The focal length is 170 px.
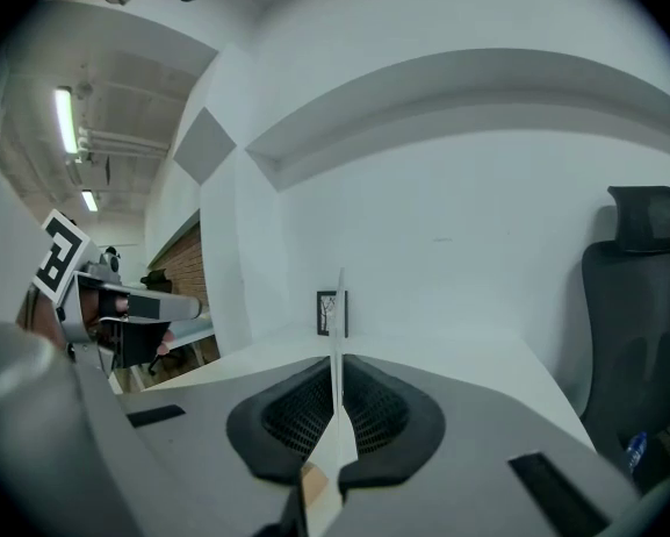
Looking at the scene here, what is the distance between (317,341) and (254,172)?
65.7 cm

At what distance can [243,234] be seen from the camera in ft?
1.847

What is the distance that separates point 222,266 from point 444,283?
766 millimetres

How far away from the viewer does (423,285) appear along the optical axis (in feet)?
1.460

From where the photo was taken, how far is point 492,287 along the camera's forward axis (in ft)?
1.145

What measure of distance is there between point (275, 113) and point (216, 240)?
0.525 m

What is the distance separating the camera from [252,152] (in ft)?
1.923

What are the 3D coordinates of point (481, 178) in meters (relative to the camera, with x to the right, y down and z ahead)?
(0.371, -0.232, 0.338)

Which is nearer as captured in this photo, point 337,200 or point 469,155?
point 469,155

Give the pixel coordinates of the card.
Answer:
(340, 313)

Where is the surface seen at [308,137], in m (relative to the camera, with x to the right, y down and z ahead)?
(-0.102, -0.481, 0.560)

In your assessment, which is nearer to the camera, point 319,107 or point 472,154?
point 472,154

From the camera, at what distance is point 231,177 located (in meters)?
0.557

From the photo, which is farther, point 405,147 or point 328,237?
point 328,237

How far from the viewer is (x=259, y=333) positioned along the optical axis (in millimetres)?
583

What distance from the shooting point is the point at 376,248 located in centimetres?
50.5

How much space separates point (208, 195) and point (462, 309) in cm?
106.1

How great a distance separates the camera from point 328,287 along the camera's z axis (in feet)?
1.988
